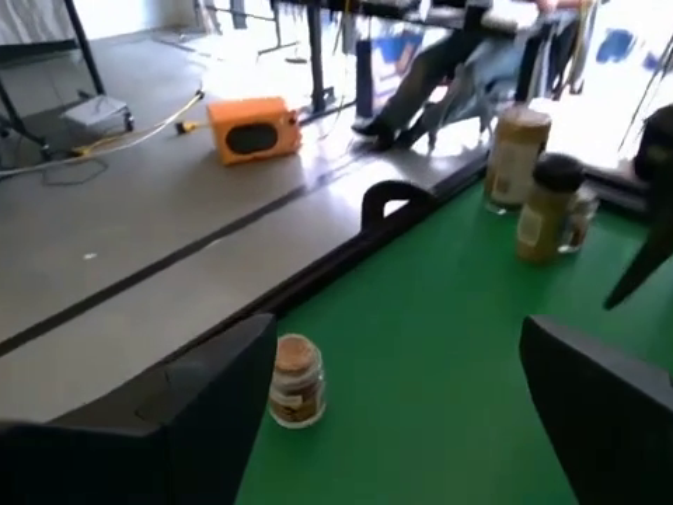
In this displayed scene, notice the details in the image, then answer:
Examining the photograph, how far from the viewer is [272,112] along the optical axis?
2385 mm

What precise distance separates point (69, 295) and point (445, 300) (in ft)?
5.317

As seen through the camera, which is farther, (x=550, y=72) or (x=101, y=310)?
(x=550, y=72)

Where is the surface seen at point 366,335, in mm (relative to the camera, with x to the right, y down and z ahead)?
(26, 70, 382)

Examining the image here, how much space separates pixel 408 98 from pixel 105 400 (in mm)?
2534

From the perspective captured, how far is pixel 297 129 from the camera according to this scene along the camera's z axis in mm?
2461

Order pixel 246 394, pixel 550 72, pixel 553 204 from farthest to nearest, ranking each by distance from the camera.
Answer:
pixel 550 72, pixel 553 204, pixel 246 394

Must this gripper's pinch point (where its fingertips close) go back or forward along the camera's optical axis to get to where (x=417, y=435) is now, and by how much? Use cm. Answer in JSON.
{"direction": "forward", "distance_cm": 20.0}

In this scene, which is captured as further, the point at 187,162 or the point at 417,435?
the point at 187,162

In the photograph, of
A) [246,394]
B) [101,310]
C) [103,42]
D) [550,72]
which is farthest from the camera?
[103,42]

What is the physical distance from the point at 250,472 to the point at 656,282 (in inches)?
15.88

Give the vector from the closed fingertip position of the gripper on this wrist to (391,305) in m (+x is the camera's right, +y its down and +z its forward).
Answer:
(0.035, 0.028, 0.301)

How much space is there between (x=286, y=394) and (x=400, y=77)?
298.9cm

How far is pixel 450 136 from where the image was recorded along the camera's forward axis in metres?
2.634

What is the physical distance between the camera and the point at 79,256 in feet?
5.987

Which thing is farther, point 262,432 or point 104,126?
point 104,126

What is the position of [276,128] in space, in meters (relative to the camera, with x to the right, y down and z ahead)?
(-0.311, -0.653, 2.418)

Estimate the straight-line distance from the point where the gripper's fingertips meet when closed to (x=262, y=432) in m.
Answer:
0.240

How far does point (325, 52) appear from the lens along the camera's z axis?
290.9cm

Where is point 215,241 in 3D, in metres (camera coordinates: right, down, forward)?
(-0.491, -0.042, 1.877)

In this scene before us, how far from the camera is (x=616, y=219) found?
0.507m

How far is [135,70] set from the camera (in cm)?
356.7

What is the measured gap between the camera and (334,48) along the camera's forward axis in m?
3.097

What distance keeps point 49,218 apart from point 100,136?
2.495 feet

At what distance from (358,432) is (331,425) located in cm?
1.9

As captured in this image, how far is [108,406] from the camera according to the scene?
0.207ft

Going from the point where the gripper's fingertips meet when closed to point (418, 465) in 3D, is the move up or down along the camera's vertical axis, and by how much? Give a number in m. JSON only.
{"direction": "down", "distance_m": 0.119}
